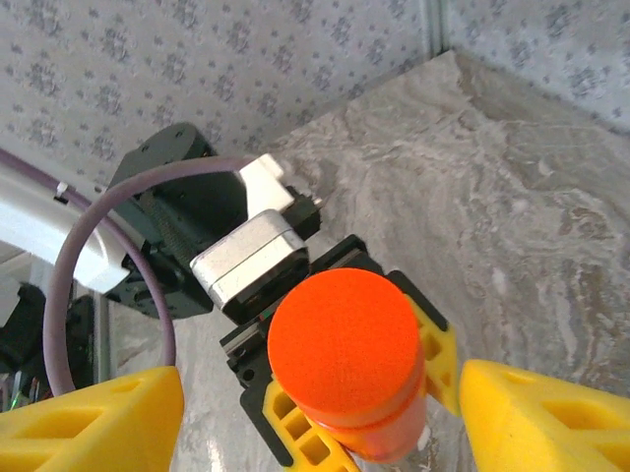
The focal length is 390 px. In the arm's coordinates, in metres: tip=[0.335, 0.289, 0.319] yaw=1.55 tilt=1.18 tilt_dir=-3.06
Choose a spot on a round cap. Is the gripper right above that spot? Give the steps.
Round cap: at (345, 348)
Going straight down, the gripper lands at: (338, 408)
Gap right in the image ≈ 0.003 m
Gap up in the image ≈ 0.017 m
Image right, in the arm's axes = (cos(yaw), sin(yaw)) = (cos(1.55), sin(1.55)) = (0.021, 1.000)
Image up, in the arm's axes = (-sin(yaw), cos(yaw)) = (-1.000, 0.021)
Move = gap right · image right + gap up · image up = 0.003 · (0.021, 1.000) + 0.017 · (-1.000, 0.021) = (-0.017, 0.003) m
Goal = tip + move = (0.335, 0.289) + (-0.017, 0.003) = (0.318, 0.292) m
Length of the move = √((-0.017)² + 0.003²) = 0.017 m
Lined up (within 0.02 m)? 0.017 < 0.02, so yes
